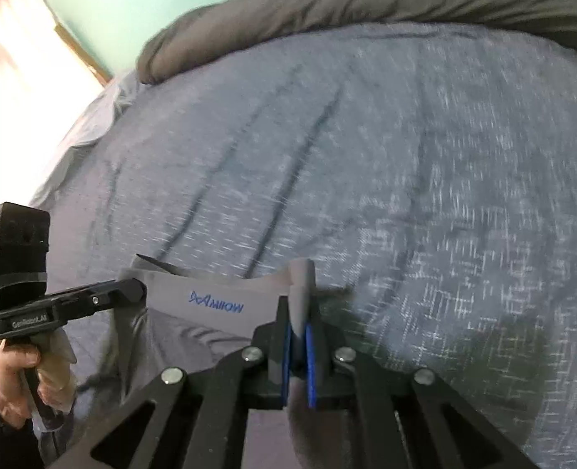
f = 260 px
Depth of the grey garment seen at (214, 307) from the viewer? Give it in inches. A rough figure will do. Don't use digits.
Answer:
Six inches
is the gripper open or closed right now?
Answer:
it looks closed
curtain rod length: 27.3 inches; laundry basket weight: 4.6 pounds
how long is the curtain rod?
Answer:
the curtain rod is 27.3 inches long.
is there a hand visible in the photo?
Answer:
yes, part of a hand can be seen at the left edge.
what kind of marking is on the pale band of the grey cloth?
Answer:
there's some blue cursive-style lettering on it.
